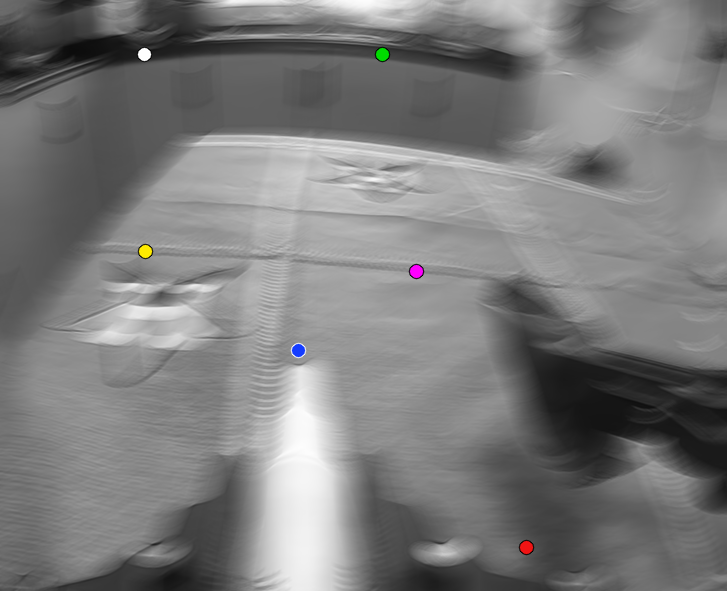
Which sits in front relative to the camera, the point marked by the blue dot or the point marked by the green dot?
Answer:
point marked by the blue dot
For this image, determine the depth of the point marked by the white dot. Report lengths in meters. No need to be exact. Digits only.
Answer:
1.25
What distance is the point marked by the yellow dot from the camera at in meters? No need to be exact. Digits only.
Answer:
0.28
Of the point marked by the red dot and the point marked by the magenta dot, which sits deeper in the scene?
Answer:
point marked by the magenta dot
